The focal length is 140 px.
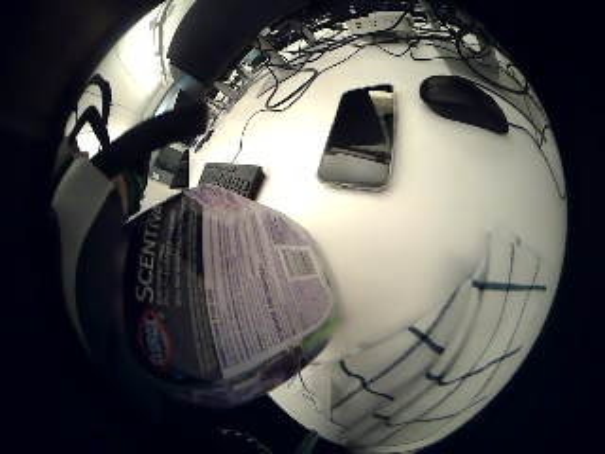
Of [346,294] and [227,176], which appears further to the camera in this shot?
[227,176]

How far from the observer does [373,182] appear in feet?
0.36

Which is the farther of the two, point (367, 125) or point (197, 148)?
point (197, 148)

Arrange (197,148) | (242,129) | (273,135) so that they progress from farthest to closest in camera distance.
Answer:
(197,148) > (242,129) > (273,135)

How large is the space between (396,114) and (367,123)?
4.2 cm

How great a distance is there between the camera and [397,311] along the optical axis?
0.258 feet

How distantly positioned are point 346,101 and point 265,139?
0.601ft

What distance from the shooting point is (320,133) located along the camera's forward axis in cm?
18.0

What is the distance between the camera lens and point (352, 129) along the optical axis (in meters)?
0.14

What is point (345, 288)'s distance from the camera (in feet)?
0.35

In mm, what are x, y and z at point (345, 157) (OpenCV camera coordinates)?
(38, -60, 132)

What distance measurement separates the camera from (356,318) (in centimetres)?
9.3

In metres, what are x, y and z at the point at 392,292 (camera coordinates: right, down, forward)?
(0.061, 0.053, 0.086)

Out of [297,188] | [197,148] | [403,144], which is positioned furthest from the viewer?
[197,148]

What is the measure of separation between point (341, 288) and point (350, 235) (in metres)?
0.04

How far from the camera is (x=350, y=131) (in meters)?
0.14

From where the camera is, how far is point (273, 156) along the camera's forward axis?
22.8cm

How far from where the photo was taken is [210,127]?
1.03 metres

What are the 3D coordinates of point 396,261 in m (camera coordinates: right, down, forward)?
(0.065, 0.032, 0.092)

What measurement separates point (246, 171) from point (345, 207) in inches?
7.03

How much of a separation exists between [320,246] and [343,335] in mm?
81

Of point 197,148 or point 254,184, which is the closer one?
point 254,184

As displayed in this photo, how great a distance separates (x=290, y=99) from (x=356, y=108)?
0.22 m
